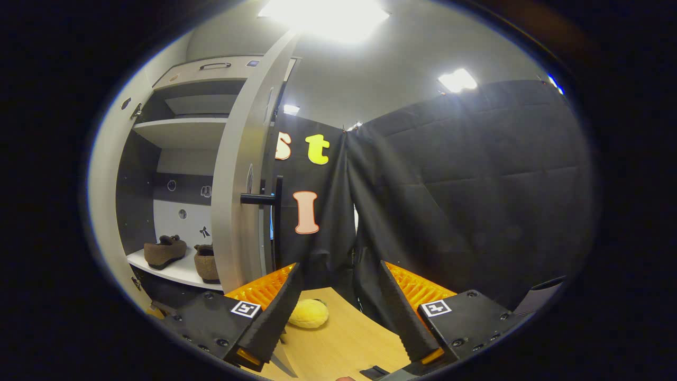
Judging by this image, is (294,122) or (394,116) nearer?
(394,116)

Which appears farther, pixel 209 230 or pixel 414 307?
pixel 209 230

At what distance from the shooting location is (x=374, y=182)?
1099 millimetres

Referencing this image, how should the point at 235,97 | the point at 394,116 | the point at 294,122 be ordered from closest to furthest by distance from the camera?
the point at 235,97 → the point at 394,116 → the point at 294,122

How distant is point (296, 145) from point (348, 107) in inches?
26.28

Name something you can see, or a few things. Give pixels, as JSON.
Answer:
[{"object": "wooden floor", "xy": [344, 338]}]

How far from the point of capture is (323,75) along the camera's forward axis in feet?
4.059

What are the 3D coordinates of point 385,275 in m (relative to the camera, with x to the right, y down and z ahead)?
(0.039, 0.076, 0.122)

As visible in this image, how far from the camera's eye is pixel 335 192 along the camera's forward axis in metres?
1.287

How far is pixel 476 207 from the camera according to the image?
572 mm

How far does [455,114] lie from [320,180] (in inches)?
41.37

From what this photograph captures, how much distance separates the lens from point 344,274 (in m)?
1.154

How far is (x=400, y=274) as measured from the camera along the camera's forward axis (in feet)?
0.379

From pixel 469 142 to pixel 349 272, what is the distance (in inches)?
48.83

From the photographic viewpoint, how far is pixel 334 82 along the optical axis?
128.2 cm

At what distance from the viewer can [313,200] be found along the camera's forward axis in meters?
1.207

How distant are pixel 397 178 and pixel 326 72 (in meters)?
1.361

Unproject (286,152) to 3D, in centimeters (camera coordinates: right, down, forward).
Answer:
(-38.0, -35.0, 114.8)
